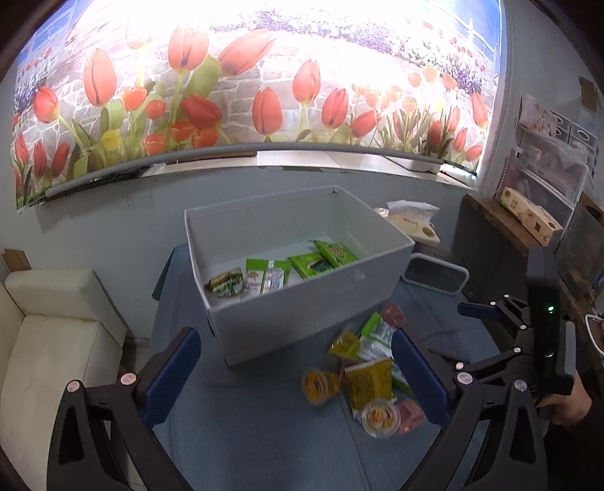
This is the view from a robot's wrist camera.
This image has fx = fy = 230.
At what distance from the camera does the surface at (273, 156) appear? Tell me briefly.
The depth is 20.9 in.
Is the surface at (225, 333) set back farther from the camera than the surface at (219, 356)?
No
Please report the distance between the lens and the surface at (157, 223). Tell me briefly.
Maybe 19.6 in.
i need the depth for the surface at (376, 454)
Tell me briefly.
Looks like 7.4 in.
